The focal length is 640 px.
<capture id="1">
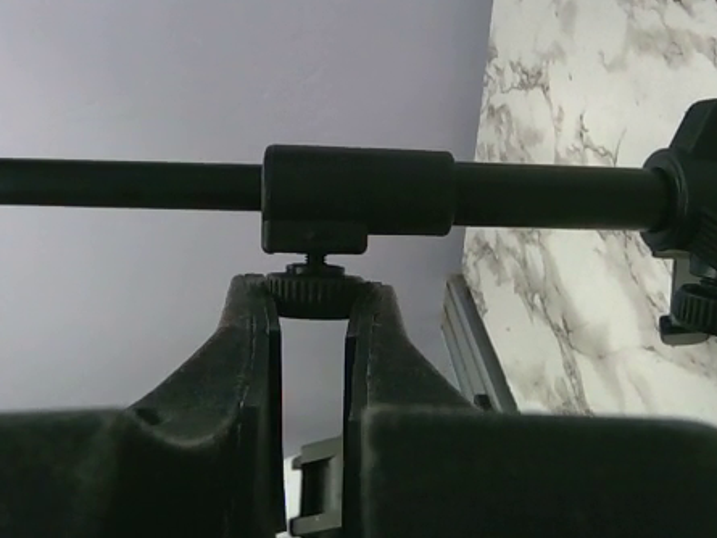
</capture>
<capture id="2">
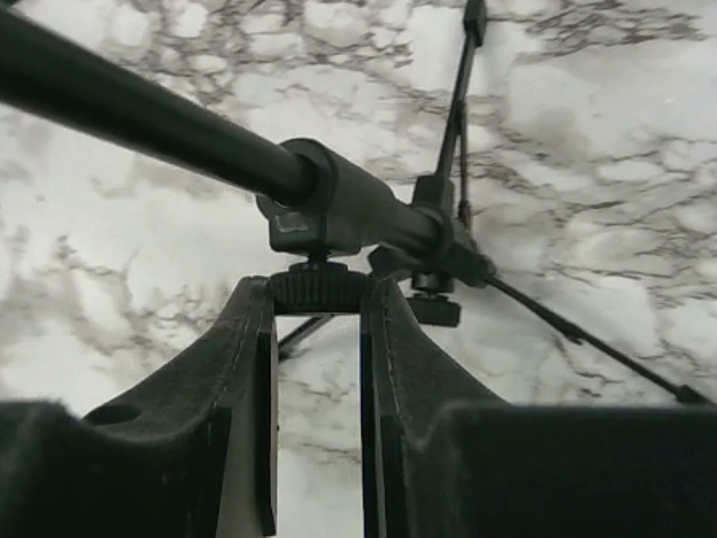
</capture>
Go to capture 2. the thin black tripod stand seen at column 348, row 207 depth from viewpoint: 13 cm.
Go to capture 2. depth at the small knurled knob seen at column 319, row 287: 13 cm.
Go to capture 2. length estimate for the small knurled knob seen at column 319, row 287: 2 cm.
